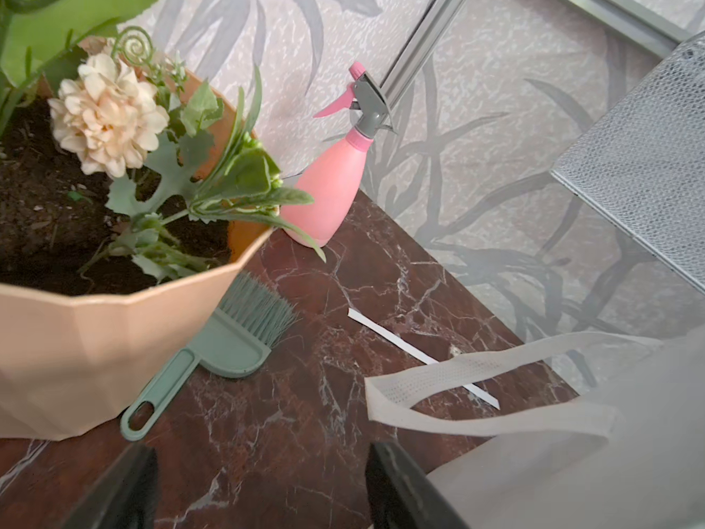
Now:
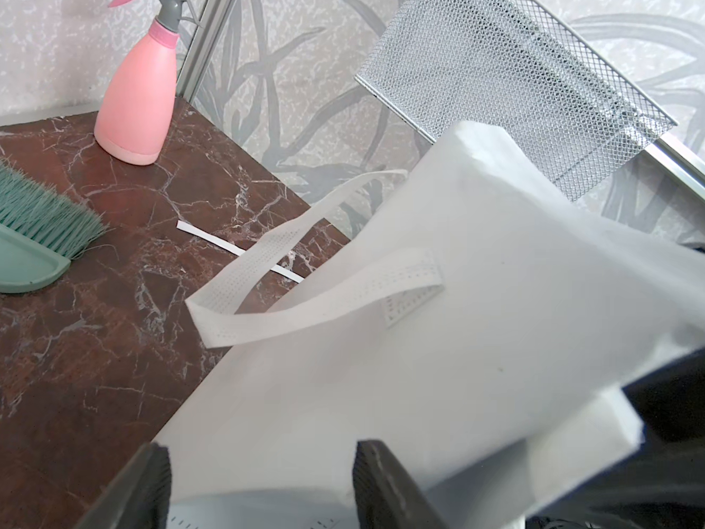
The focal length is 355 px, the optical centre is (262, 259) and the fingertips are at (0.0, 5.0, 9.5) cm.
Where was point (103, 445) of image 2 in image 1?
out of view
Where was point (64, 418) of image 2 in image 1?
[272, 515]
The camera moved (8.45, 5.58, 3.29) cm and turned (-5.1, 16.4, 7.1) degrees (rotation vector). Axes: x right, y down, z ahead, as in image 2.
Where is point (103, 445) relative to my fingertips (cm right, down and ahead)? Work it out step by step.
Same point in image 1: out of view, so can't triangulate
Depth by eye ≈ 24.1 cm
Right of the camera ≈ -10.8 cm
Down from the camera ≈ 11.9 cm
Offset = (right, down, depth) − fingertips = (-10.8, 11.9, 24.1) − (0.0, 5.0, 9.5) = (-10.8, 6.9, 14.6) cm
Would the fingertips close on that exact spot? no
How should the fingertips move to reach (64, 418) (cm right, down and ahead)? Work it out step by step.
Same point in image 1: (272, 515)
Lens distortion: small
Corrected for the turn = (272, 515) rotated by (5.1, -16.4, -7.1) degrees = (200, 477)
Disparity in x = 200 − 64 = 136 px
Pixels from centre = 200 − 262 = -62 px
Depth = (focal length × move right − pixels from centre × move ahead) ÷ disparity = (355 × 8.45 − (-62) × 3.29) ÷ 136 = (2999.75 − (-203.98)) ÷ 136 = 3203.73 ÷ 136 = 23.6 cm
Right of the camera ≈ -13.2 cm
Down from the camera ≈ 9.9 cm
Offset = (right, down, depth) − fingertips = (-13.2, 9.9, 23.6) − (0.0, 5.0, 9.5) = (-13.2, 4.9, 14.1) cm
Would the fingertips close on that exact spot? no
